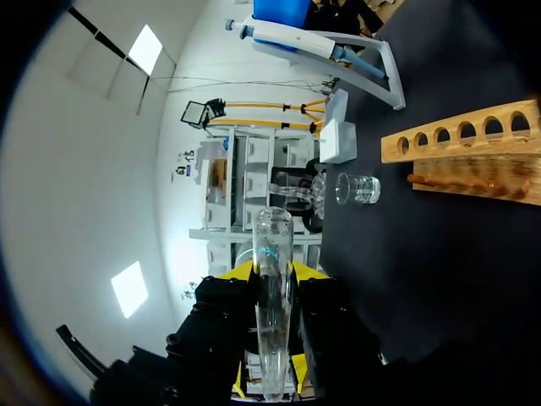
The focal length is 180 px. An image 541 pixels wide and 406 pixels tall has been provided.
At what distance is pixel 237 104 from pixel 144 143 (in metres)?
1.356

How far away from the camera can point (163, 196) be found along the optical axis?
88.59 inches

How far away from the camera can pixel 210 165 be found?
1903 millimetres

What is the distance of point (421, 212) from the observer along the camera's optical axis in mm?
204

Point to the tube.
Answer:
(274, 279)

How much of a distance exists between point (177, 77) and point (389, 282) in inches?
129.09

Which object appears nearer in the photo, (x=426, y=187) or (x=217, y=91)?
(x=426, y=187)

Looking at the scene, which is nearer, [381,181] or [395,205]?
[395,205]

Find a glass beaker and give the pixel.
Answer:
(357, 187)

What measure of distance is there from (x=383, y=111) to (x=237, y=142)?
2.061m

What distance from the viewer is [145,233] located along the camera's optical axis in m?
1.990

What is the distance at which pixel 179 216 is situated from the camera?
228.4cm

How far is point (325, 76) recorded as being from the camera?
7.085 ft

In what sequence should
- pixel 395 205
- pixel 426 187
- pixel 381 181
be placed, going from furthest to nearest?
pixel 381 181 > pixel 395 205 > pixel 426 187

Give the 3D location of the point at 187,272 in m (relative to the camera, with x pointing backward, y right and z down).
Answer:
(-2.363, -1.342, 1.160)

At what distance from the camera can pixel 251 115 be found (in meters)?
2.179

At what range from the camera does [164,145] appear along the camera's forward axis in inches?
85.98

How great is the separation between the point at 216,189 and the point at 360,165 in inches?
76.15

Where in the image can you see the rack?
(460,134)

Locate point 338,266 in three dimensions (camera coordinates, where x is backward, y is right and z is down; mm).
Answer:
(-505, 203, 213)
